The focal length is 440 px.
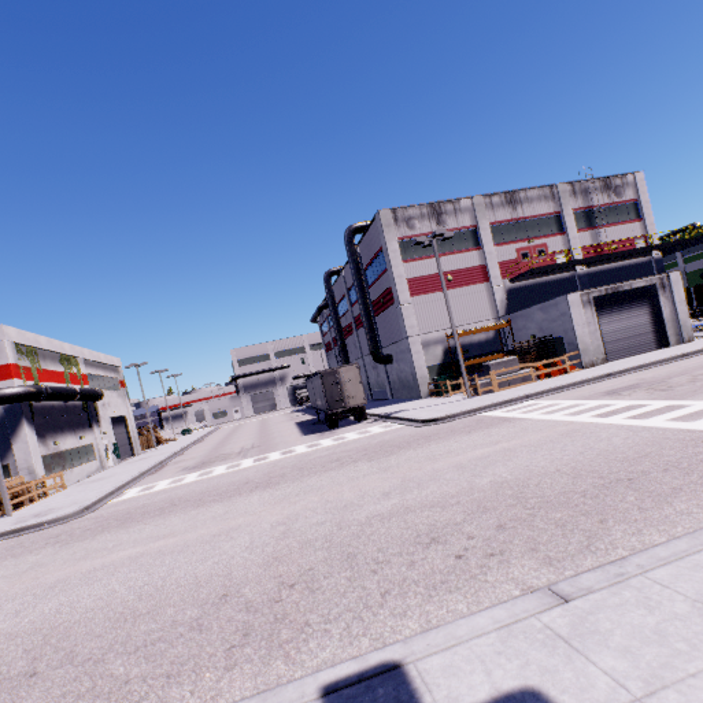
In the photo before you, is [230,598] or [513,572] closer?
[513,572]

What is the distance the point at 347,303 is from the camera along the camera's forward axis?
5076 cm

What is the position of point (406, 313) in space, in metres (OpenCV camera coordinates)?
(4.26, -2.85, 34.05)

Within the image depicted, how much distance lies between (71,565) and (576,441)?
13399 mm

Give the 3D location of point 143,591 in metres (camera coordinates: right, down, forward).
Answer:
(-3.88, 4.49, 7.93)

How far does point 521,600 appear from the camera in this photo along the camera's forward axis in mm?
4437

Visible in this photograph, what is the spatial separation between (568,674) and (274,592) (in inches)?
180

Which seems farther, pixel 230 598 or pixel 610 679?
pixel 230 598

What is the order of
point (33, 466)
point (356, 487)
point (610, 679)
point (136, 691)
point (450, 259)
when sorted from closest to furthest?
point (610, 679)
point (136, 691)
point (356, 487)
point (33, 466)
point (450, 259)

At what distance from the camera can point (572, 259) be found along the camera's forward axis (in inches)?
1484

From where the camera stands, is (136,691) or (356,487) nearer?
(136,691)

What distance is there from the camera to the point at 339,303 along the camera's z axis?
184 feet

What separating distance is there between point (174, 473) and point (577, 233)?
3636 cm

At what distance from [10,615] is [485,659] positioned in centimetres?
932

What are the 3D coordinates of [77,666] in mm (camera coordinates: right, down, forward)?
(-3733, 4308, 5738)

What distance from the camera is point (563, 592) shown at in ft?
14.5

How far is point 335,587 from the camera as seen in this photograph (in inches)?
249

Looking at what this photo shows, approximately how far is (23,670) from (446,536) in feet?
21.4

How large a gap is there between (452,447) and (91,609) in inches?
419

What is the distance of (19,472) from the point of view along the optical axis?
2688cm

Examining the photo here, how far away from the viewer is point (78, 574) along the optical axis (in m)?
9.85

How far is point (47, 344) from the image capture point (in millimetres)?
32944

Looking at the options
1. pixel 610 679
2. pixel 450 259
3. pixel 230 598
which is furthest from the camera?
pixel 450 259
